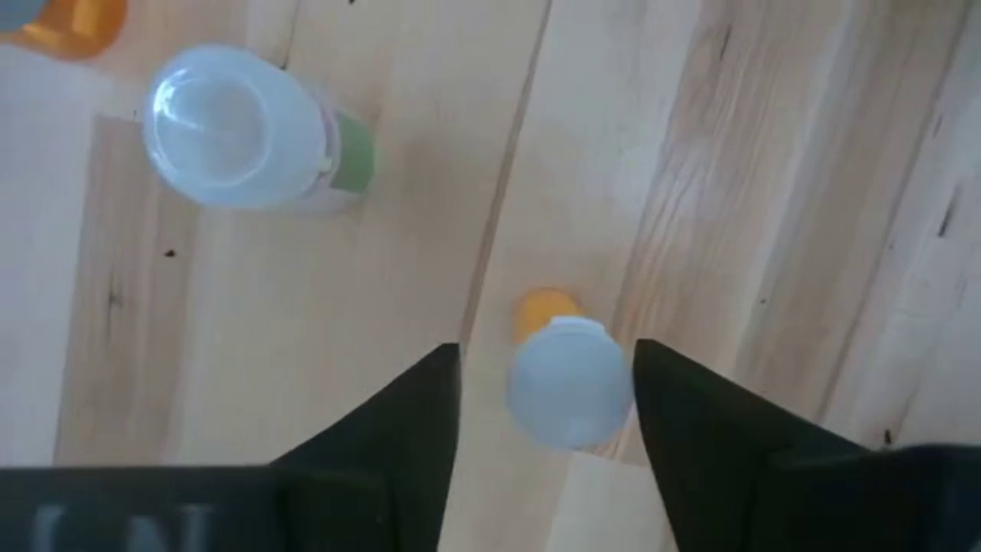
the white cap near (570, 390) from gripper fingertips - 0.4 in
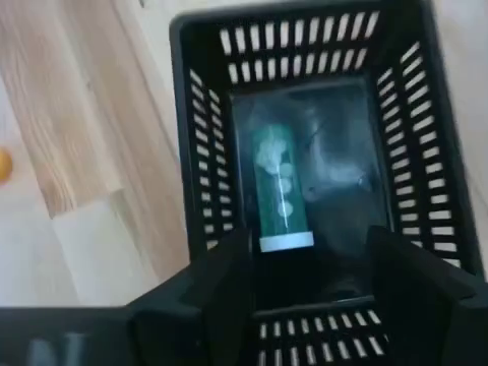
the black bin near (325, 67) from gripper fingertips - 4.3 in
